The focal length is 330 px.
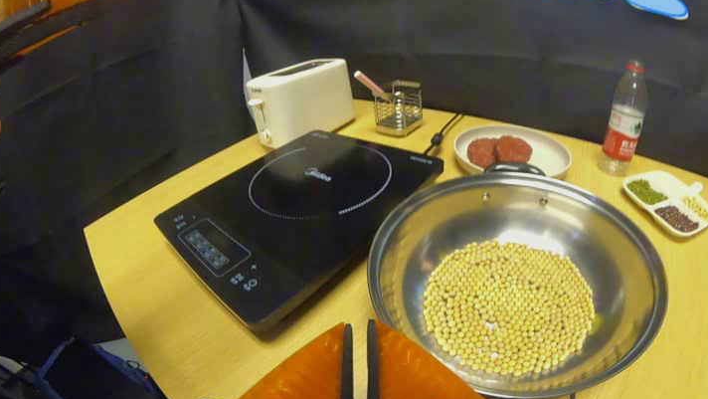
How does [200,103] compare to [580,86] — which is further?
[200,103]

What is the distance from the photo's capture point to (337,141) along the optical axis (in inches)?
20.22

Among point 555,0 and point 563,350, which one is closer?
point 563,350

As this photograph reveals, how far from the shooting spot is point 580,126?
54.8cm

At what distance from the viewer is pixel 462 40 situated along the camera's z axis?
23.97 inches

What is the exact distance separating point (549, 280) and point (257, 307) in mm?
279

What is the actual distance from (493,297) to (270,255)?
0.22 m

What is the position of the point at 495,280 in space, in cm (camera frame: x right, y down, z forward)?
(14.1, 9.1, 28.7)

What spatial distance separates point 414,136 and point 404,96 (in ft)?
0.32

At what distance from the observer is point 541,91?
1.859 ft

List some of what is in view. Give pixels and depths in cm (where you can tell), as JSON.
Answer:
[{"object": "red label", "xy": [620, 147], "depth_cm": 39.5}, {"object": "pale wooden desk", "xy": [694, 346]}, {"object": "small wire-mesh holder", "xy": [398, 106]}, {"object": "flat black induction cooktop", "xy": [300, 218], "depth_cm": 34.7}, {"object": "white toaster", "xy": [299, 100], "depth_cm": 55.7}, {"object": "round stainless-steel pot", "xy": [519, 283], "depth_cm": 27.8}]

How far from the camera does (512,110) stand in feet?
2.10

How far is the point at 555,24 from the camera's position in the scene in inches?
17.93

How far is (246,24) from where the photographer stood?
0.83m

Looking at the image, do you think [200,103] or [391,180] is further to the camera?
[200,103]

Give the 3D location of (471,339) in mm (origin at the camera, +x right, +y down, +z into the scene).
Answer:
(101, 137, 238)

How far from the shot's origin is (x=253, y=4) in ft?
2.57
